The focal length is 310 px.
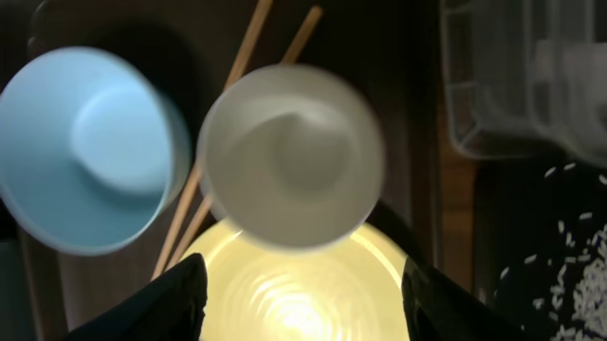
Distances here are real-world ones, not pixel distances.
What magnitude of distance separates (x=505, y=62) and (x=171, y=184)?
0.702 ft

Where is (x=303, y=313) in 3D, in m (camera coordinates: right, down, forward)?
(0.002, 0.102, 0.217)

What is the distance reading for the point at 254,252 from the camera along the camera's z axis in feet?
0.71

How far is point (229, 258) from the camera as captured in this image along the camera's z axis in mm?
218

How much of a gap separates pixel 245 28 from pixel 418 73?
0.386ft

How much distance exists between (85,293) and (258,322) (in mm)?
142

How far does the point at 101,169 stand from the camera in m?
0.23

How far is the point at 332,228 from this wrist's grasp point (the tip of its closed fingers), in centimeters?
4.3

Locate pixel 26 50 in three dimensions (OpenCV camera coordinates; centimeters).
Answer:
(-20.7, -8.9, 23.0)

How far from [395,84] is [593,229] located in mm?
150

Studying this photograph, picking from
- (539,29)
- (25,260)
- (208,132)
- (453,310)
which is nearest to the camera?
(453,310)

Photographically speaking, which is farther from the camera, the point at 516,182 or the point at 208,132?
the point at 516,182

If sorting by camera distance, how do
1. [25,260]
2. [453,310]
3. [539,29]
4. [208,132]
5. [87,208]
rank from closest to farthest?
[453,310], [208,132], [539,29], [87,208], [25,260]

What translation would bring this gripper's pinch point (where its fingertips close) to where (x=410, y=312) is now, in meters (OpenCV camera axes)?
(0.032, 0.006, -0.007)

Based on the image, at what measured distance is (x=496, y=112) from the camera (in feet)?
0.62

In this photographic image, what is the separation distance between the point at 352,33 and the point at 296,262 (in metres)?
0.16

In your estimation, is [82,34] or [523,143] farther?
[82,34]

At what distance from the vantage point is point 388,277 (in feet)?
0.68

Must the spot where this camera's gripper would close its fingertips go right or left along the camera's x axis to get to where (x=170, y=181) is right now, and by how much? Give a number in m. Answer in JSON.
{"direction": "left", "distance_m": 0.075}

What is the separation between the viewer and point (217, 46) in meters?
0.21

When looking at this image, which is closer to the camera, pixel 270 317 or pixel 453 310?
pixel 453 310

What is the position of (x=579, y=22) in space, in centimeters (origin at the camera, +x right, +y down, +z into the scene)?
(16.1, -8.5, 17.6)

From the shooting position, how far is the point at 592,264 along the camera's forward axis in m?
0.19

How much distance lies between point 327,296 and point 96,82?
21.0 cm

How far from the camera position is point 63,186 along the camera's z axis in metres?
0.21

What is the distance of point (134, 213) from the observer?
0.22 meters

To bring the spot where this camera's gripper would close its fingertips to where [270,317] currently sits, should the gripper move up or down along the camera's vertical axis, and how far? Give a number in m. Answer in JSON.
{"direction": "down", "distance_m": 0.072}
